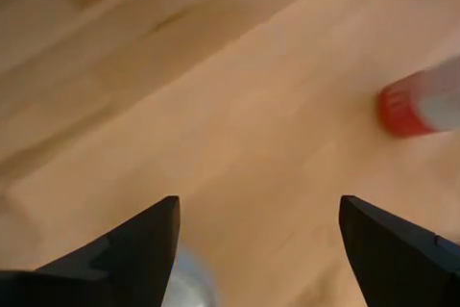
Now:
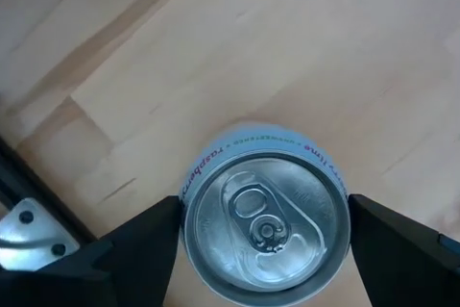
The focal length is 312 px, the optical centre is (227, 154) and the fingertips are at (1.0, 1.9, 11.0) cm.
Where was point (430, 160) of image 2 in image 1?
[298, 248]
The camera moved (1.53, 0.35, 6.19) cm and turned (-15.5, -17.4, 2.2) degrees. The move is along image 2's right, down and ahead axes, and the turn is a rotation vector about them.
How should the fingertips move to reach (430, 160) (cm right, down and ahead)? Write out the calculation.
Same point in image 1: (298, 248)
Lens distortion: small, but there's too little parallax to triangulate reliably
Depth ≈ 21.8 cm
Right of the camera ≈ 14.4 cm
Down from the camera ≈ 0.4 cm
From the fingertips = (right, down, depth) − fingertips = (14.4, 0.4, 21.8) − (1.0, 1.9, 11.0) = (13.4, -1.5, 10.8) cm
Would closing now pinch that exact spot? no
